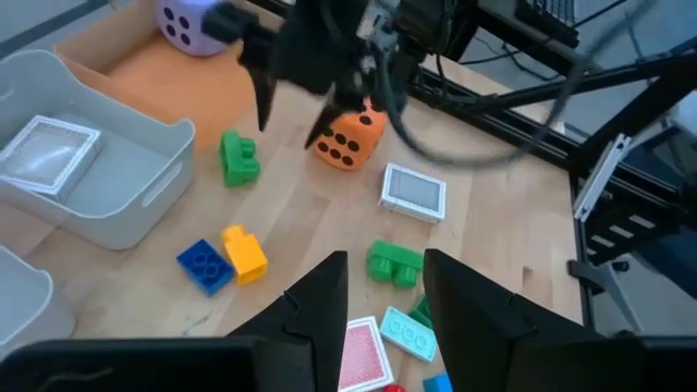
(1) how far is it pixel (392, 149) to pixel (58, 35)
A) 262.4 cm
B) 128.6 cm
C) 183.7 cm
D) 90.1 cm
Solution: C)
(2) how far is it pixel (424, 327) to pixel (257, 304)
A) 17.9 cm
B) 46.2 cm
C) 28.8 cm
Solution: A)
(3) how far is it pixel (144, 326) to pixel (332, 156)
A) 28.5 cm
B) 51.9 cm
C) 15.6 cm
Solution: A)
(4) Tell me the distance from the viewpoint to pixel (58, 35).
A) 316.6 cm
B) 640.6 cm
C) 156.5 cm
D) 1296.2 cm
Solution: C)
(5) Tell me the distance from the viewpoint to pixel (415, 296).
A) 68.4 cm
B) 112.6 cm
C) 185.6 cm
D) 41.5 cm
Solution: D)
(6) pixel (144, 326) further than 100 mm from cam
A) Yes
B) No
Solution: A)
